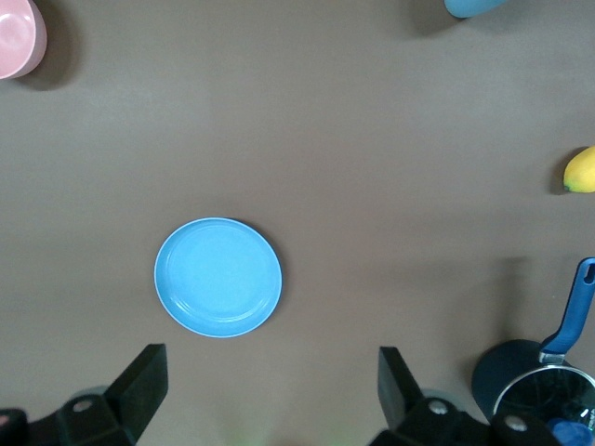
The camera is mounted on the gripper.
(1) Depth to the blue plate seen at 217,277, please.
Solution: 23 inches
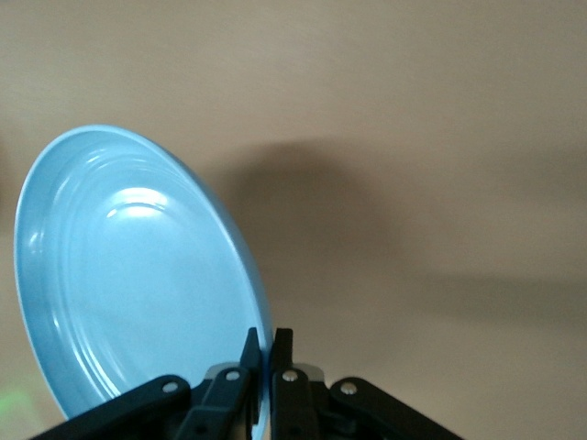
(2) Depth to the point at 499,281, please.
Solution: 9 inches
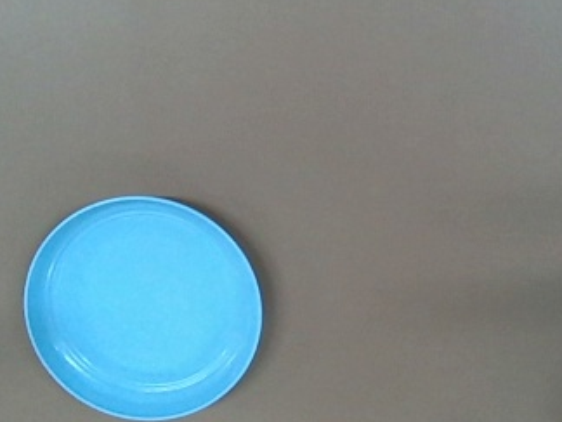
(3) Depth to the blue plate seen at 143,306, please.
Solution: 23 inches
